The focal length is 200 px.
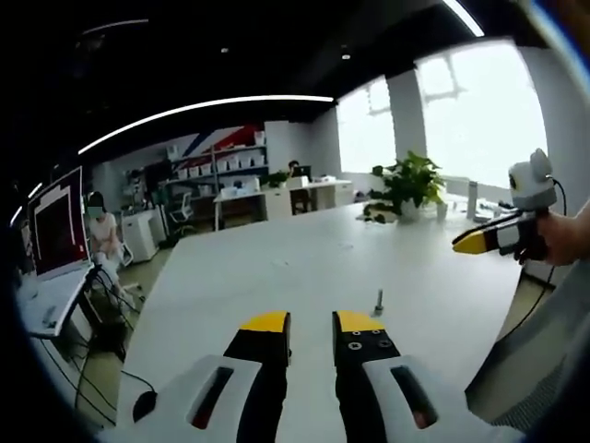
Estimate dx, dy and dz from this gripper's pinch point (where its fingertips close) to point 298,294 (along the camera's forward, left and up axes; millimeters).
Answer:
(338, 21, -121)

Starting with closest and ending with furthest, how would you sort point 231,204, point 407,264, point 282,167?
1. point 407,264
2. point 231,204
3. point 282,167

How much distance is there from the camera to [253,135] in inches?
208.16

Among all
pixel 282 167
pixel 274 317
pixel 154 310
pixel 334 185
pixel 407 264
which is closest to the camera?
pixel 274 317

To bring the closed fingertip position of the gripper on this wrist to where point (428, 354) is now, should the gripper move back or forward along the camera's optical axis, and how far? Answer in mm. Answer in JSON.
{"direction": "forward", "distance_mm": 105}

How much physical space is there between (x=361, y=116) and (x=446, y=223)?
354.6 cm

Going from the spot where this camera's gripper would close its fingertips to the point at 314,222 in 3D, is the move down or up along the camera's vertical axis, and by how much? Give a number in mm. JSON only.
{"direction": "up", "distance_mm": 64}

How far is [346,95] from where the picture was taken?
377.3cm

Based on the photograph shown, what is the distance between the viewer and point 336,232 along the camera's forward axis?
0.887 m

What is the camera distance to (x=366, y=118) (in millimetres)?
3438

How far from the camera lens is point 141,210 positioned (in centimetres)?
315.9

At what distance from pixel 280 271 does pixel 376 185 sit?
11.490ft

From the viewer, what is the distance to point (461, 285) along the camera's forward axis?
1.240ft

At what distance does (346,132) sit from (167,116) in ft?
15.445

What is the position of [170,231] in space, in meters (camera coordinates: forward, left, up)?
(3.611, 3.110, -0.131)

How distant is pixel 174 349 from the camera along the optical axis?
0.882ft

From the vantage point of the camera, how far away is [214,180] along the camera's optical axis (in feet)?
16.457

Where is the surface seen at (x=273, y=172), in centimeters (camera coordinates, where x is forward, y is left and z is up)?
(569.3, 104.1, 160.8)

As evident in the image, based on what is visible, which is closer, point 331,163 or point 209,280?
point 209,280

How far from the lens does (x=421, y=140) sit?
7.499 feet

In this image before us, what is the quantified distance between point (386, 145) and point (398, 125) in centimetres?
55.2

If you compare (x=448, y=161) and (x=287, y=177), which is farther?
(x=287, y=177)

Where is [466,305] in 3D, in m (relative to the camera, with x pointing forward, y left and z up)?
(0.309, -0.363, -0.182)

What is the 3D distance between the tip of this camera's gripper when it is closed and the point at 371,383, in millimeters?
81

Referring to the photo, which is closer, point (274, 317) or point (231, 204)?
point (274, 317)

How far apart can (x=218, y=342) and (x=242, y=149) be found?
5.703 meters

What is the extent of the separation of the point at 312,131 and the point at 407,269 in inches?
239.26
